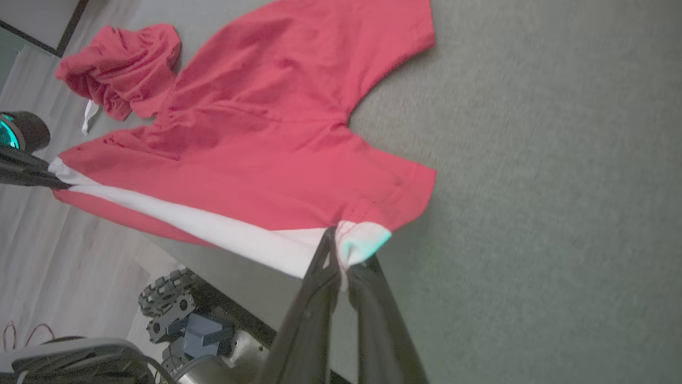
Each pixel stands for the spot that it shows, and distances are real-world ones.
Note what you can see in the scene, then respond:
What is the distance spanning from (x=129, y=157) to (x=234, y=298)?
0.572ft

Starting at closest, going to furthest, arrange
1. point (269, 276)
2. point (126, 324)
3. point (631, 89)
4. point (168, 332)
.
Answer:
point (631, 89), point (269, 276), point (168, 332), point (126, 324)

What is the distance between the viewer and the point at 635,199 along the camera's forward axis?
161mm

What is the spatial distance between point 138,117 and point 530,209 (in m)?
0.512

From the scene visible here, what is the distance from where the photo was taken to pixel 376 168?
207 millimetres

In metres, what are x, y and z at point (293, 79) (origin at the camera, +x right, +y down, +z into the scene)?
(-0.048, -0.134, 0.263)

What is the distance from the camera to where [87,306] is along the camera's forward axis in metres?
1.047

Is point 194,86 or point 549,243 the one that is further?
point 194,86

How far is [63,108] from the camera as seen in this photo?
1.393 meters

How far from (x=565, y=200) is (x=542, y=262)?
0.149 ft

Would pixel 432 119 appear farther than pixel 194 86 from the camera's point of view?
No

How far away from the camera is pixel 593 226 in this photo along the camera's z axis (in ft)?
0.550

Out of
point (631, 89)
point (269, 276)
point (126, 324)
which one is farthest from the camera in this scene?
point (126, 324)

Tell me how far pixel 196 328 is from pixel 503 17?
0.669 m

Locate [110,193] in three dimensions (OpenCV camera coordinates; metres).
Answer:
(-0.177, -0.015, 0.196)

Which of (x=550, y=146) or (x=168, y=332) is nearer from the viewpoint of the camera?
(x=550, y=146)

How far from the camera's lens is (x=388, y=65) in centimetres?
22.7

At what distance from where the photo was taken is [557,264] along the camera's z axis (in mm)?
173

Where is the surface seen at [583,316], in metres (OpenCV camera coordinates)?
(0.158, 0.067, 0.164)

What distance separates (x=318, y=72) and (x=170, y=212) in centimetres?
17.7

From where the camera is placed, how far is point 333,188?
20.7 centimetres

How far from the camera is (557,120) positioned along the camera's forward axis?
183 mm

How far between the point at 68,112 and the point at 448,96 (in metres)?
1.989
